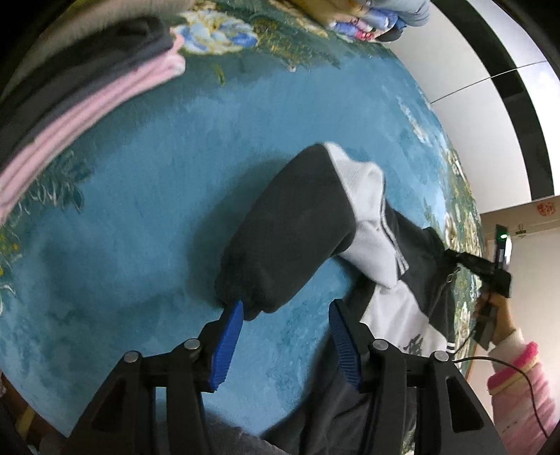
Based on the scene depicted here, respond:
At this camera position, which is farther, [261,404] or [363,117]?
[363,117]

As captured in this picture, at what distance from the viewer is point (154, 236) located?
170 mm

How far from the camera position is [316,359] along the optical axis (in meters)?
0.234

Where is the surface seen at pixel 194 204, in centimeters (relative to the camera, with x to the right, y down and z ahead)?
(-8.6, -3.6, 19.3)

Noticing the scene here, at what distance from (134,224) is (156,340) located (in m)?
0.107

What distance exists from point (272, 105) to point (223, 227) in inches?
7.41

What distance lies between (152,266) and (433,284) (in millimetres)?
460

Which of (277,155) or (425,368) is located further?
(277,155)

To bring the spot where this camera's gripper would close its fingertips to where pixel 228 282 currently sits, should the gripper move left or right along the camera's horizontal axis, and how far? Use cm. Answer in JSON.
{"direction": "left", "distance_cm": 4.3}

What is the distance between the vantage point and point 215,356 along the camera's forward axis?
7.0cm

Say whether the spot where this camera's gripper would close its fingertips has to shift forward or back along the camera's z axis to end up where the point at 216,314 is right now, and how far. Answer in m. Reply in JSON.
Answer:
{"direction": "forward", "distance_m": 0.056}

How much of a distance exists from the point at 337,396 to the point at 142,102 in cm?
43.1

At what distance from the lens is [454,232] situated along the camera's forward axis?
0.549 m

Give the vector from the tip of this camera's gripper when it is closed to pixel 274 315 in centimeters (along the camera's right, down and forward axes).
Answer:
(-0.9, 4.3, 8.7)

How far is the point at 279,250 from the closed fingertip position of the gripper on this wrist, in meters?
0.040

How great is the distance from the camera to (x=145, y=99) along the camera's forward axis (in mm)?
171

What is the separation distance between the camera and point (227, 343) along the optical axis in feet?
0.276

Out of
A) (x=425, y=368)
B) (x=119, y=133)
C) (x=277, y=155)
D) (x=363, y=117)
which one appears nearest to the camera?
(x=425, y=368)

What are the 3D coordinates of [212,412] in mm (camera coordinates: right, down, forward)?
(-73, 176, 161)

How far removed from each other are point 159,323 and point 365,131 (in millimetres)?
446

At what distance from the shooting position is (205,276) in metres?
0.188

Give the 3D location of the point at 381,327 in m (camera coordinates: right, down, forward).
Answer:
(0.139, 0.121, 0.265)

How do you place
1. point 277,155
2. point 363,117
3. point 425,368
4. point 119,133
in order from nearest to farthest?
point 425,368 < point 119,133 < point 277,155 < point 363,117

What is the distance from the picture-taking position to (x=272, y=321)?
0.215 metres

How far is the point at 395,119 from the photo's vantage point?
17.88 inches

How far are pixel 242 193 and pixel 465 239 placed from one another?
0.870 m

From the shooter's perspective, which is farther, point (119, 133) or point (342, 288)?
point (342, 288)
